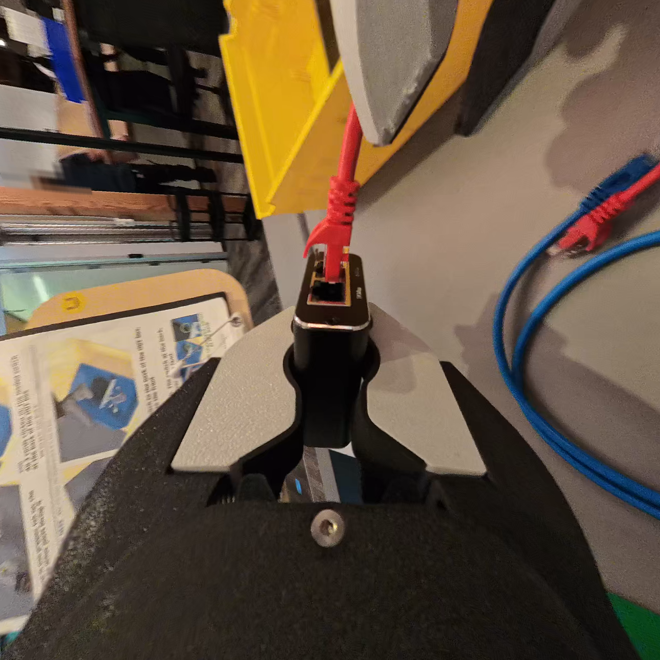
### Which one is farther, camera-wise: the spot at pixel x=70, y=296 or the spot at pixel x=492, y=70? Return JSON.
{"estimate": "spot at pixel x=70, y=296"}

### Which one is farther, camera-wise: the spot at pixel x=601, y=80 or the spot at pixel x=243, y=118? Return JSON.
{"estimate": "spot at pixel x=243, y=118"}

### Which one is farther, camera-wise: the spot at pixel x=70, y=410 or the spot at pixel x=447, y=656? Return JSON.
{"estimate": "spot at pixel x=70, y=410"}

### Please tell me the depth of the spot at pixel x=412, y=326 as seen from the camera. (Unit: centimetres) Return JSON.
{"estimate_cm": 28.2}

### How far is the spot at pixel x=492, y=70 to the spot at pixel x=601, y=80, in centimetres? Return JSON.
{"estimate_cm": 13.2}

